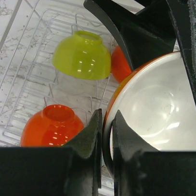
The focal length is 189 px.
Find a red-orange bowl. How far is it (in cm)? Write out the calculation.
Pixel: (52, 125)
Edges: (25, 125), (83, 125)
Apparent size = 83 - 25 = 58 px
Real size ≈ 9.5 cm
Distance = focal length × real size / apparent size = 189 × 9.5 / 58 = 31.0 cm
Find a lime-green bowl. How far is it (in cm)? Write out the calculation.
Pixel: (81, 56)
Edges: (56, 47), (111, 62)
Apparent size = √((111 - 56)² + (62 - 47)²) = 57 px
Real size ≈ 9.9 cm
Distance = focal length × real size / apparent size = 189 × 9.9 / 57 = 32.8 cm
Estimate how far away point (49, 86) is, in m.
0.42
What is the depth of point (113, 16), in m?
0.17
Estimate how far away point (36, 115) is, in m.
0.31
